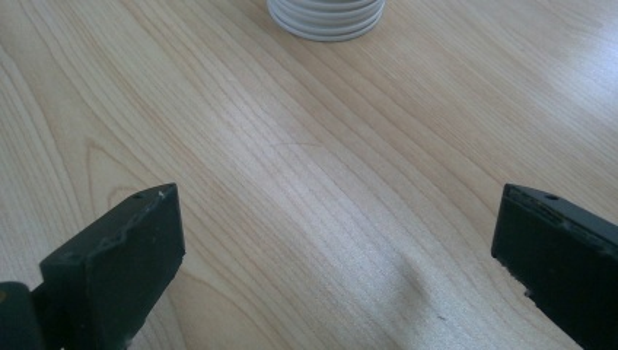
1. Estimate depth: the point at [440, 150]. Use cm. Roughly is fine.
Approximately 15 cm
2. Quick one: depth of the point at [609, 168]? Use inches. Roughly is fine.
Approximately 6 in
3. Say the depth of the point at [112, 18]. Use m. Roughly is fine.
Approximately 0.19 m
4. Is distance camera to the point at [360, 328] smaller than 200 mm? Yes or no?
Yes
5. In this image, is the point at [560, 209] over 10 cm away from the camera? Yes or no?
No
